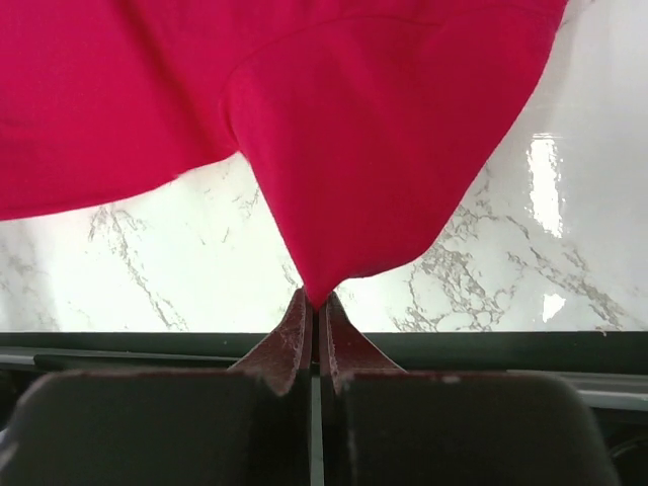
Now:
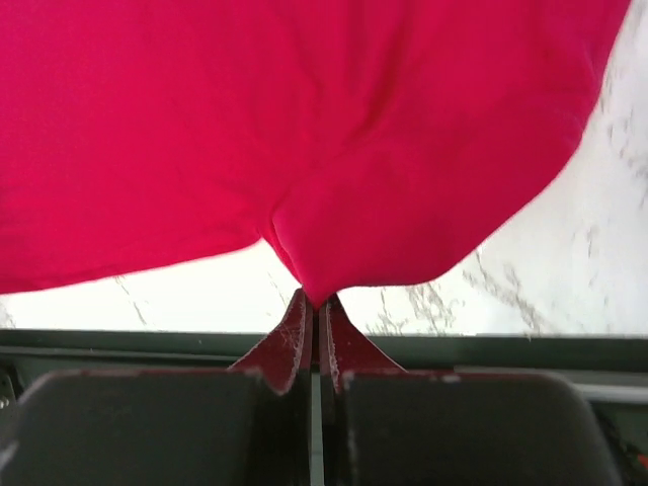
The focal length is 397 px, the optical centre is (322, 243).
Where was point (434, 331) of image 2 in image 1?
[478, 328]
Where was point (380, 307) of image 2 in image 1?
[409, 300]
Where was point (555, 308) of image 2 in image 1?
[638, 295]
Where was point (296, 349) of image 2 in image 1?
on the gripper
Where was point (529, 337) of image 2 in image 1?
[603, 331]
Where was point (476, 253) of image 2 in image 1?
[523, 229]
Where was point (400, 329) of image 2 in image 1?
[435, 326]
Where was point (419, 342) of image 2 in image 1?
[460, 342]
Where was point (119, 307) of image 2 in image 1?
[145, 309]
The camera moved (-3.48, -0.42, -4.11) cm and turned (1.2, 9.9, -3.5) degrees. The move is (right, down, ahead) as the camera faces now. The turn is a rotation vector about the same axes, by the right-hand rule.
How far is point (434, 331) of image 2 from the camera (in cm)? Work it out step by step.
Same point in image 1: (478, 328)
Lens distortion: small
With the camera's turn undone = (478, 328) rotated by (-1.2, -9.9, 3.5) degrees = (398, 339)
Parallax in x = 398 − 434 = -36 px
Pixels from centre = 398 − 322 = 76 px
Depth = (focal length × move right − pixels from centre × move ahead) / parallax = (397 × (-3.48) − 76 × (-4.11)) / (-36) = (-1381.56 − (-312.36)) / (-36) = -1069.2 / (-36) = 29.7 cm
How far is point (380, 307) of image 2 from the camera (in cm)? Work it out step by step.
Same point in image 1: (409, 300)
Lens distortion: small
With the camera's turn undone = (409, 300) rotated by (-1.2, -9.9, 3.5) degrees = (335, 310)
Parallax in x = 335 − 380 = -45 px
Pixels from centre = 335 − 322 = 13 px
Depth = (focal length × move right − pixels from centre × move ahead) / parallax = (397 × (-3.48) − 13 × (-4.11)) / (-45) = (-1381.56 − (-53.43)) / (-45) = -1328.13 / (-45) = 29.5 cm
